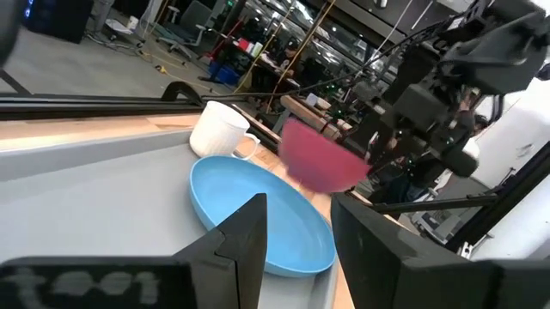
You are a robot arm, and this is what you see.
Question: I want to know how far the point at 84,91 is from the camera. Answer in a sentence.
Answer: I'd say 81.7 inches.

Question: I want to know how far the point at 155,246 is from the camera. Answer in a sentence.
Answer: I'd say 11.3 inches.

Question: I want to know how far the point at 268,37 is from the camera. Answer in a sentence.
Answer: I'd say 162.5 inches.

Question: I want to know how far the point at 245,248 is from the camera. Answer in a sentence.
Answer: I'd say 2.5 inches.

Question: I want to know how far the point at 169,61 is from the camera. Answer in a sentence.
Answer: I'd say 158.6 inches.

